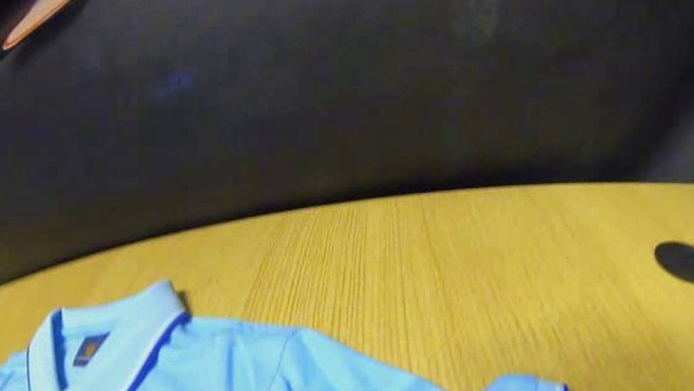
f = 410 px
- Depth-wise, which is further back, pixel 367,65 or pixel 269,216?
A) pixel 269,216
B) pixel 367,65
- A) pixel 269,216
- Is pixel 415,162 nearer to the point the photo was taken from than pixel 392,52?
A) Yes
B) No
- B) No
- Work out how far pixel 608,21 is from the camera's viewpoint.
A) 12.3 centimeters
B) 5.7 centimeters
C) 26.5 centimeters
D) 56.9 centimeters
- C) 26.5 centimeters
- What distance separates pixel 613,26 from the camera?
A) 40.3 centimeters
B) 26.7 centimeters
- B) 26.7 centimeters
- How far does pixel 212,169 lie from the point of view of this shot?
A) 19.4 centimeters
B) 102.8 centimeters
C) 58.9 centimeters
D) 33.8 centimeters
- D) 33.8 centimeters
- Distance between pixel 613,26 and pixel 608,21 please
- 0.7 centimeters
